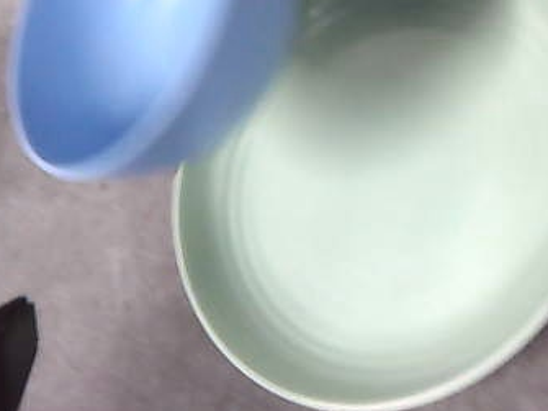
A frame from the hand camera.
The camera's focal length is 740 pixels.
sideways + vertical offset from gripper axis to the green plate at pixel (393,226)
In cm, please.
Right: 3.6 centimeters, down: 7.3 centimeters
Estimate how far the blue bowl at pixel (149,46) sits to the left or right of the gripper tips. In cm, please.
Left: 7.6 centimeters
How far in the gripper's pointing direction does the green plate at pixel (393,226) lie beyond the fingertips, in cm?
17.2 centimeters
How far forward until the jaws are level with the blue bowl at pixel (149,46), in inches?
9.7 inches
